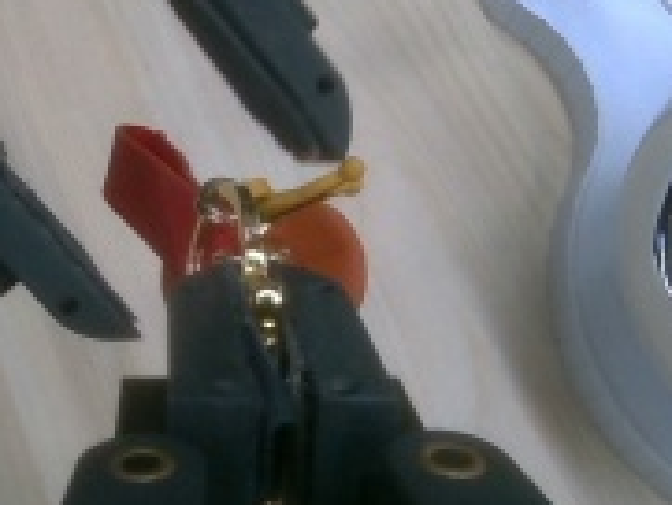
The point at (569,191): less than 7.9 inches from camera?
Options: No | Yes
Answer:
No
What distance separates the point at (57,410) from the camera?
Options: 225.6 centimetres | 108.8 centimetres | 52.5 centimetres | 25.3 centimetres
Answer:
25.3 centimetres
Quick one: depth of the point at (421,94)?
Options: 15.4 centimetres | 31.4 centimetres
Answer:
31.4 centimetres
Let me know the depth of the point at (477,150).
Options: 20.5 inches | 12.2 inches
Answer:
12.2 inches
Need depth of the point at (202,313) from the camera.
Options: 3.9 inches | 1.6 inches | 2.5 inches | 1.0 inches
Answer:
3.9 inches
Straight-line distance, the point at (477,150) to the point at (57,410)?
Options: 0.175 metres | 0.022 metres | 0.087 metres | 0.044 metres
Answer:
0.175 metres
